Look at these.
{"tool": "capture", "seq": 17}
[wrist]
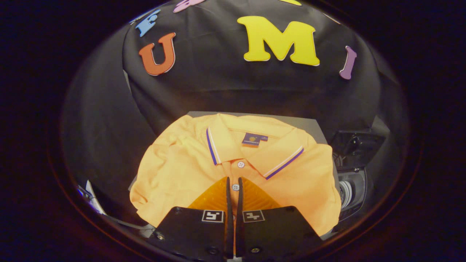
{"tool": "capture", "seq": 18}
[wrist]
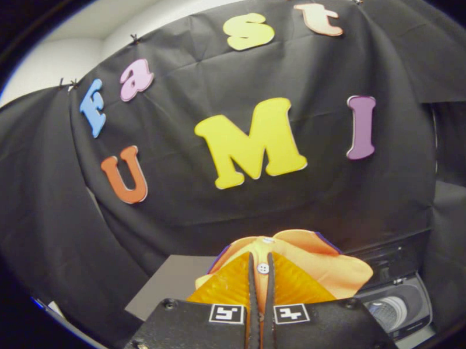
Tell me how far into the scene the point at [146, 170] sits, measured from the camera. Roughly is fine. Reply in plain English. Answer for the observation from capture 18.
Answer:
The point at [146, 170] sits about 784 millimetres away.
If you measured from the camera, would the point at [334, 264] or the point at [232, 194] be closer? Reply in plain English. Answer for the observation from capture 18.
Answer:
Going with the point at [334, 264].
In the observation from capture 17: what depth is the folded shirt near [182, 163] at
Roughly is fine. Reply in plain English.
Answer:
Roughly 174 millimetres.
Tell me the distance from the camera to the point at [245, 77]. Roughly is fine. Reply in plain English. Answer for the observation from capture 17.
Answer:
Looks like 517 millimetres.
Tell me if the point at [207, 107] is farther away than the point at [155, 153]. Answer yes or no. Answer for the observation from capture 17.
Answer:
Yes.
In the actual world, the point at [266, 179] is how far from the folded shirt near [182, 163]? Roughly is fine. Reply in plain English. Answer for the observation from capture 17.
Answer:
I get 135 millimetres.
